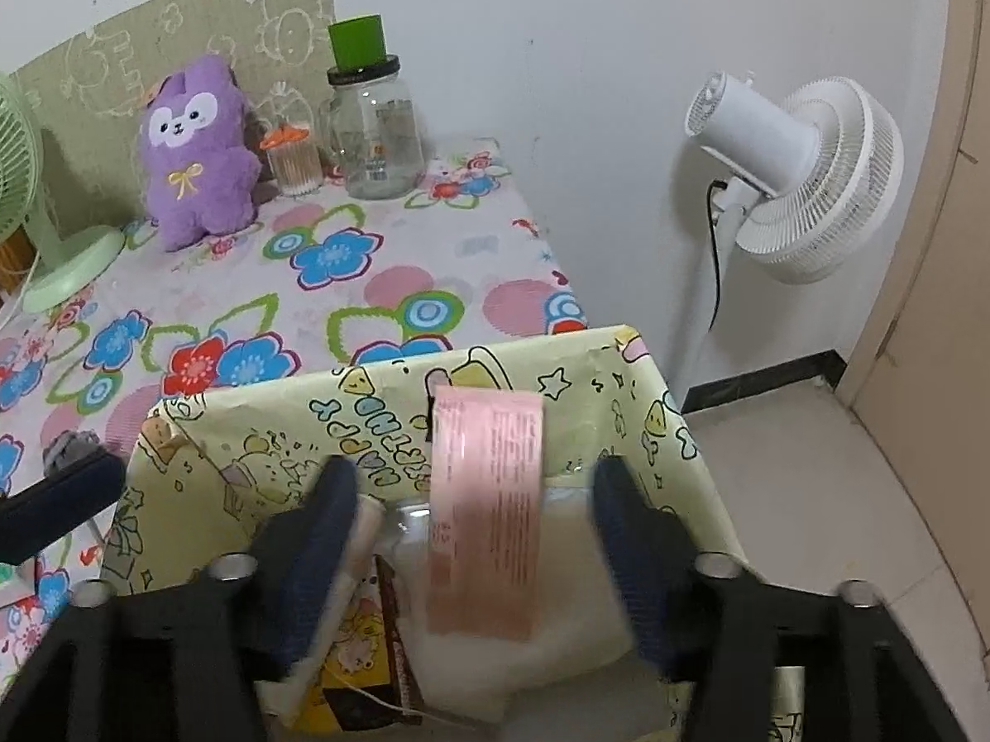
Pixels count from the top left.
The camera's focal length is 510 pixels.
Which is the smaller physical object here, the purple plush toy or the pink packet?
The pink packet

So if the pink packet at x=488, y=434 were to go to where the yellow cartoon-print fabric box at x=217, y=459 is, what's that move in the camera's left/right, up/down and forward/back? [centimetres] A rough figure will do.
11 cm left, 2 cm down, 1 cm forward

Measured from the camera, is the purple plush toy closer or farther than the yellow cartoon-print fabric box at x=217, y=459?
Farther

